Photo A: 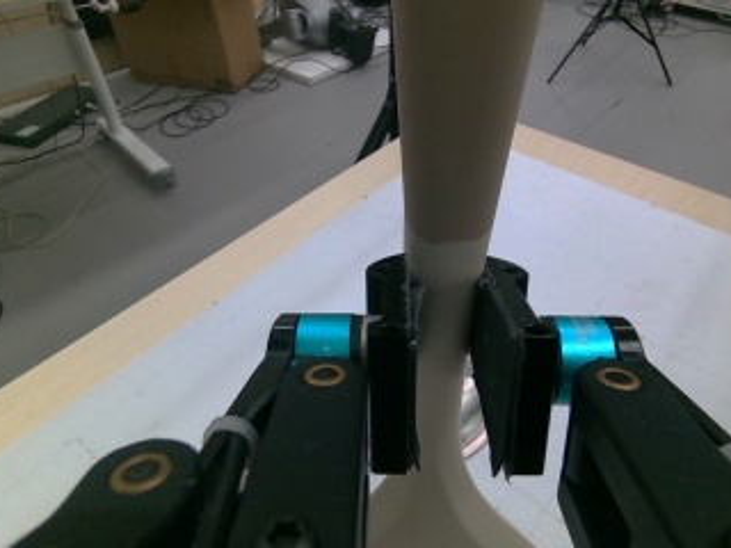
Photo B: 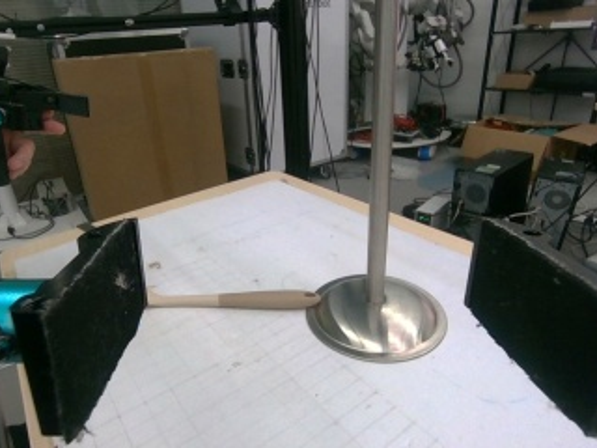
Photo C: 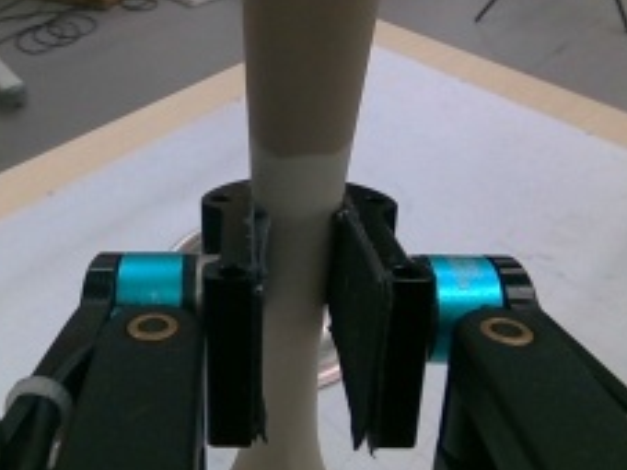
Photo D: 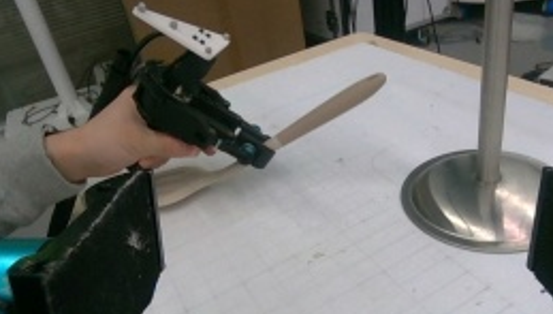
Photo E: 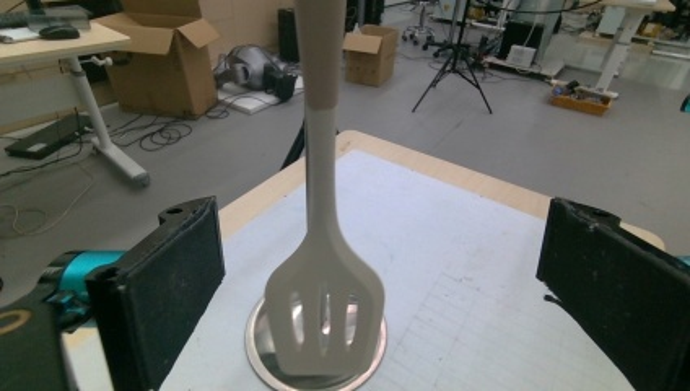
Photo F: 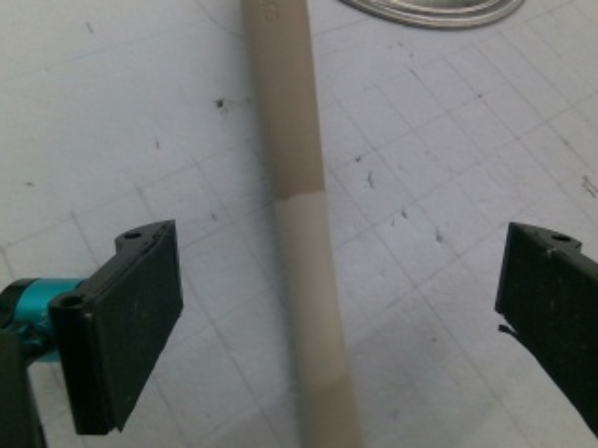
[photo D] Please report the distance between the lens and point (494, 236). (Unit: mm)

355 millimeters

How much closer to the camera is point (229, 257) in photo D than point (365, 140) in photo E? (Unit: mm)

342 millimeters

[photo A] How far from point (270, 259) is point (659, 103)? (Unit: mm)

2261 millimeters

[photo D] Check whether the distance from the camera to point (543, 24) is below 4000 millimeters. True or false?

true

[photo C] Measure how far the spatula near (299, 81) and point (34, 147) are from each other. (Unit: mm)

1613 millimeters

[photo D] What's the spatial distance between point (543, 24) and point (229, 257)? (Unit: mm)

2811 millimeters

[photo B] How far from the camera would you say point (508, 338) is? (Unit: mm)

86 millimeters

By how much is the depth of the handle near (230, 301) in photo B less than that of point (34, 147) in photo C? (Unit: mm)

1022 millimeters

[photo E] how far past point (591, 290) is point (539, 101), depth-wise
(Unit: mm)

2716 millimeters

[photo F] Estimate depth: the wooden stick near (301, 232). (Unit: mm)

130 millimeters

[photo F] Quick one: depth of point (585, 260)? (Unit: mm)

76 millimeters

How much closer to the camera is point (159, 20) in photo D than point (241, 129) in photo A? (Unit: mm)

1573 millimeters

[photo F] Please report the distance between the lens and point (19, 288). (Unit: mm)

73 millimeters

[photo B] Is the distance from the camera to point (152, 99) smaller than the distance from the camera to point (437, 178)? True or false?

true

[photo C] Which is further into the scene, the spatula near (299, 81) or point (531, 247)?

point (531, 247)

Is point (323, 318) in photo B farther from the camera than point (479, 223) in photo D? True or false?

true

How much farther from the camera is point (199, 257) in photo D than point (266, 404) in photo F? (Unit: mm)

298 millimeters

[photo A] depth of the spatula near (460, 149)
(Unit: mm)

67 millimeters

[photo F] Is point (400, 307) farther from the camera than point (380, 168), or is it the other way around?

point (380, 168)

